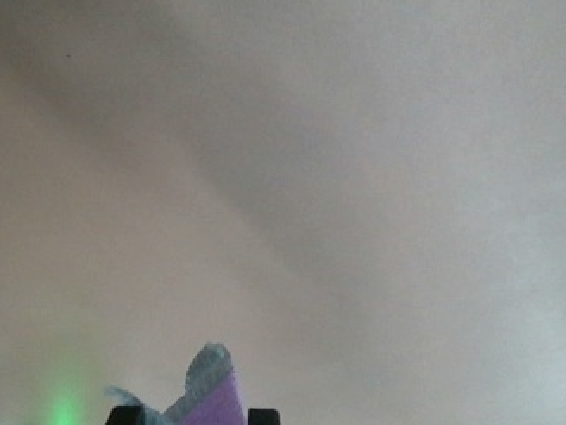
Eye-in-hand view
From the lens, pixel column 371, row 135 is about 21.1 inches away.
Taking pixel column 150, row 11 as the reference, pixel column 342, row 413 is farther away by 22.9 inches.
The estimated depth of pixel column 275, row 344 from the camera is 30.9 inches.
